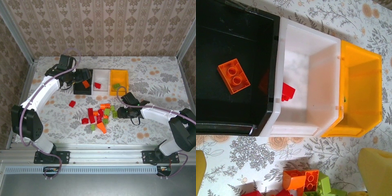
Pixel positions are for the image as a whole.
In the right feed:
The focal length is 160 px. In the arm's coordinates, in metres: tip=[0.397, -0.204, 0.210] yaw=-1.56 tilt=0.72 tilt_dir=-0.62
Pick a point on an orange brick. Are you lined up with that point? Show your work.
Orange brick: at (233, 76)
Going straight down, the gripper lands at: (232, 133)
Offset right in the image ≈ 0.002 m
Offset up in the image ≈ 0.088 m
Image right, in the arm's axes = (cos(yaw), sin(yaw)) = (cos(-1.56), sin(-1.56)) = (0.011, -1.000)
Image up, in the arm's axes = (-sin(yaw), cos(yaw)) = (1.000, 0.011)
Move = offset right × image right + offset up × image up = 0.002 × (0.011, -1.000) + 0.088 × (1.000, 0.011) = (0.088, -0.001) m
Target = tip + move = (0.397, -0.204) + (0.088, -0.001) = (0.485, -0.205) m
Length of the move = √(0.088² + (-0.001)²) = 0.088 m
Lined up (within 0.02 m)? 0.088 ≥ 0.02, so no
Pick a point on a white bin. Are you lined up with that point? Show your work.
White bin: at (310, 69)
Going straight down, the gripper lands at: (232, 133)
Offset right in the image ≈ 0.165 m
Offset up in the image ≈ 0.123 m
Image right, in the arm's axes = (cos(yaw), sin(yaw)) = (cos(-1.56), sin(-1.56)) = (0.011, -1.000)
Image up, in the arm's axes = (-sin(yaw), cos(yaw)) = (1.000, 0.011)
Move = offset right × image right + offset up × image up = 0.165 × (0.011, -1.000) + 0.123 × (1.000, 0.011) = (0.125, -0.164) m
Target = tip + move = (0.397, -0.204) + (0.125, -0.164) = (0.522, -0.368) m
Length of the move = √(0.125² + (-0.164)²) = 0.206 m
Lined up (within 0.02 m)? 0.206 ≥ 0.02, so no
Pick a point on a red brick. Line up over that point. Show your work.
Red brick: at (287, 91)
Going straight down, the gripper lands at: (232, 133)
Offset right in the image ≈ 0.095 m
Offset up in the image ≈ 0.067 m
Image right, in the arm's axes = (cos(yaw), sin(yaw)) = (cos(-1.56), sin(-1.56)) = (0.011, -1.000)
Image up, in the arm's axes = (-sin(yaw), cos(yaw)) = (1.000, 0.011)
Move = offset right × image right + offset up × image up = 0.095 × (0.011, -1.000) + 0.067 × (1.000, 0.011) = (0.068, -0.094) m
Target = tip + move = (0.397, -0.204) + (0.068, -0.094) = (0.465, -0.298) m
Length of the move = √(0.068² + (-0.094)²) = 0.116 m
Lined up before moving (within 0.02 m)? 0.116 ≥ 0.02, so no
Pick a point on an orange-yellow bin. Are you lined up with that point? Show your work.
Orange-yellow bin: at (363, 81)
Going straight down, the gripper lands at: (232, 133)
Offset right in the image ≈ 0.283 m
Offset up in the image ≈ 0.098 m
Image right, in the arm's axes = (cos(yaw), sin(yaw)) = (cos(-1.56), sin(-1.56)) = (0.011, -1.000)
Image up, in the arm's axes = (-sin(yaw), cos(yaw)) = (1.000, 0.011)
Move = offset right × image right + offset up × image up = 0.283 × (0.011, -1.000) + 0.098 × (1.000, 0.011) = (0.101, -0.282) m
Target = tip + move = (0.397, -0.204) + (0.101, -0.282) = (0.498, -0.486) m
Length of the move = √(0.101² + (-0.282)²) = 0.300 m
Lined up (within 0.02 m)? 0.300 ≥ 0.02, so no
